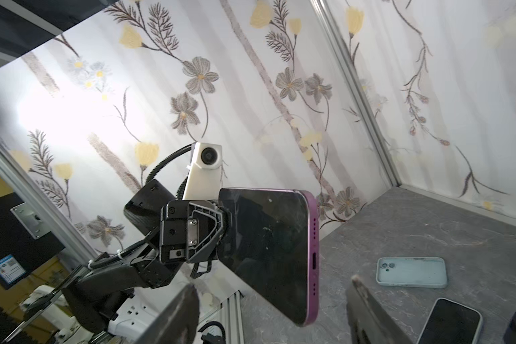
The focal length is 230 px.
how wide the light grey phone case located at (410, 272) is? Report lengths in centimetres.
7.2 cm, roughly.
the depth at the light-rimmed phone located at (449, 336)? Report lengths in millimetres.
Its depth is about 413 mm.
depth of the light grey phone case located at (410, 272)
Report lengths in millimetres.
Close to 557 mm.
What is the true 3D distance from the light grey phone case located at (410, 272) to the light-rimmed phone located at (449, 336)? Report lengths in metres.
0.152 m or so.
